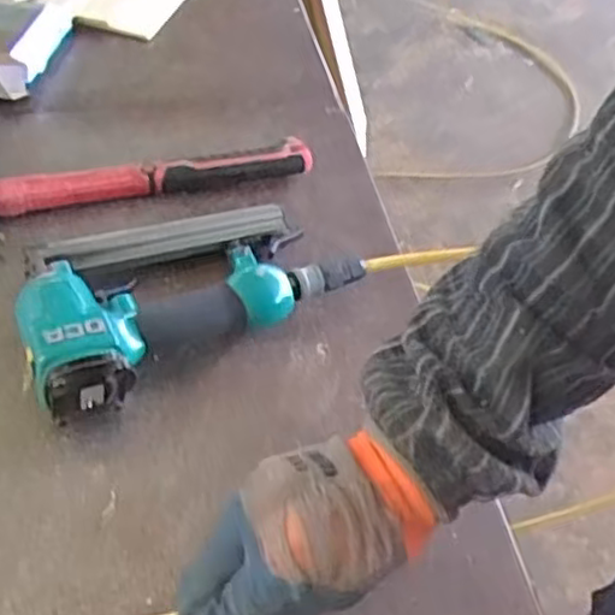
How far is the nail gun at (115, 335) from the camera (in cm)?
61.7
